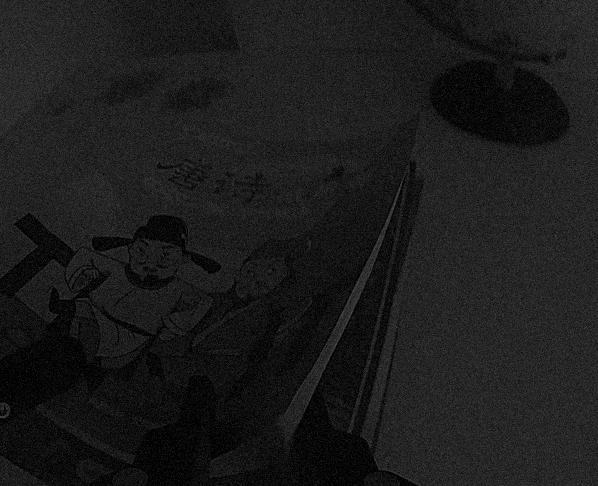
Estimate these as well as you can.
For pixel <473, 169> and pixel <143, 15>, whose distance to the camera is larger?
pixel <143, 15>
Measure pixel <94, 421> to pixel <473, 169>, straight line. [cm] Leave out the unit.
31.2
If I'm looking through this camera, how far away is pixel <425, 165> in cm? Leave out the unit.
34.2
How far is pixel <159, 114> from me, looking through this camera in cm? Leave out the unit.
45.8
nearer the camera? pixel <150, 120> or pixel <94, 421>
pixel <94, 421>
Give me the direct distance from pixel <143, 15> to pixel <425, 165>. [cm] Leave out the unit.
201.1
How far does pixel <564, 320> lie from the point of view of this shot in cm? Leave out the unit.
23.4
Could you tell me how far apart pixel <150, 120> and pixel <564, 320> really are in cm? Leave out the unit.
41.8
